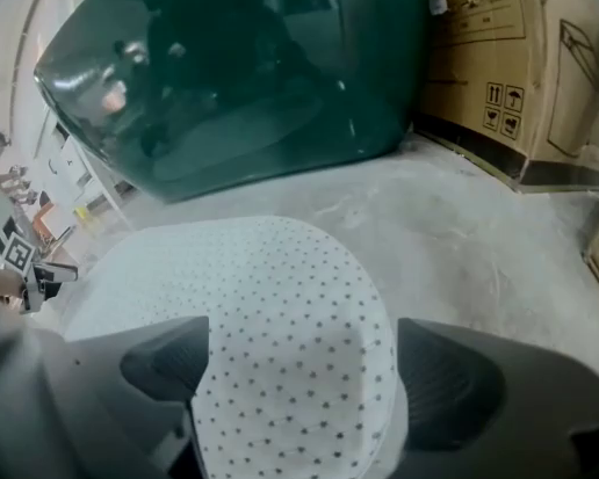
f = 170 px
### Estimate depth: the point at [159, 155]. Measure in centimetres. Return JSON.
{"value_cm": 32.5}

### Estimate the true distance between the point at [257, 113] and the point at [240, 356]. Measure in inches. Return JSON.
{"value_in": 14.3}

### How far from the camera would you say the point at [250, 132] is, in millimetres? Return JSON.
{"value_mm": 302}

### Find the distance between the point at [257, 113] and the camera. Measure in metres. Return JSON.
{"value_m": 0.273}

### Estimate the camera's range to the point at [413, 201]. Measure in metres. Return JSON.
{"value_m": 0.236}

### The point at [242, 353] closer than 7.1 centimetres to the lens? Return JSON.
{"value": false}

